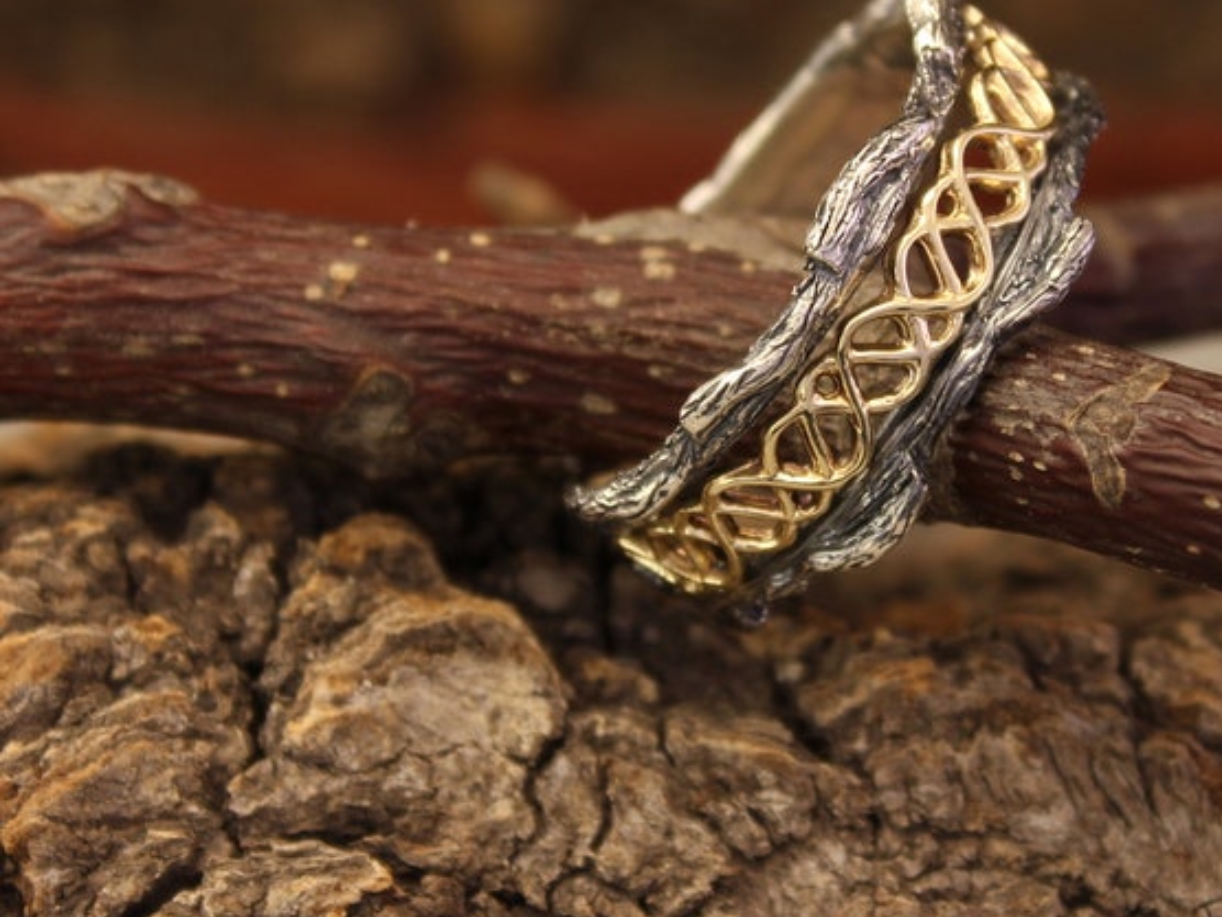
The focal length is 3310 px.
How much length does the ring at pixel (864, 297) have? I make the ring at pixel (864, 297) about 2.0cm.
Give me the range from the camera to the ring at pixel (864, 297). The ring at pixel (864, 297) sits about 10.3cm away.
